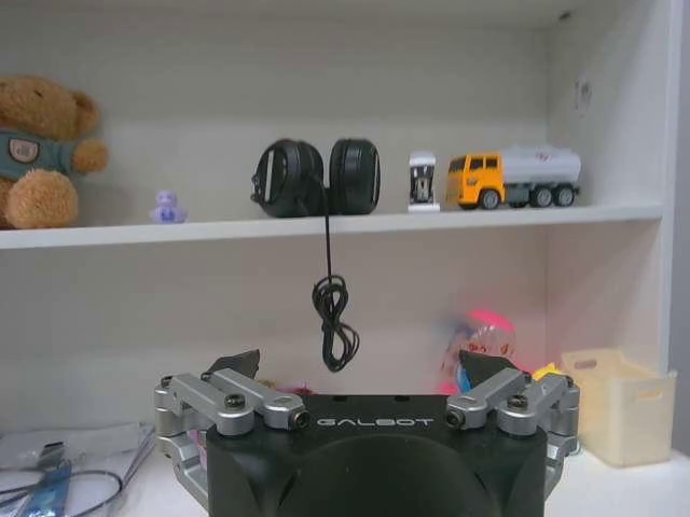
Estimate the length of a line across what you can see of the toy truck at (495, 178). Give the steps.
Physical size ≈ 20.2 cm
Opposite edges: (448, 180), (579, 175)
Size in pixels = √((579 − 448)² + (180 − 175)²) = 131 px
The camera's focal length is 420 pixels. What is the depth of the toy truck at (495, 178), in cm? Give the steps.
Depth = focal length × physical size / size in pixels = 420 × 20.2 / 131 = 64.8 cm
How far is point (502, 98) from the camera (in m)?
0.751
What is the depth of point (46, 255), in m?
0.645
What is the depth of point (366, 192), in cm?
51.5
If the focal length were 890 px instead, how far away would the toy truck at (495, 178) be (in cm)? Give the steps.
Depth = focal length × physical size / size in pixels = 890 × 20.2 / 131 = 137.2 cm
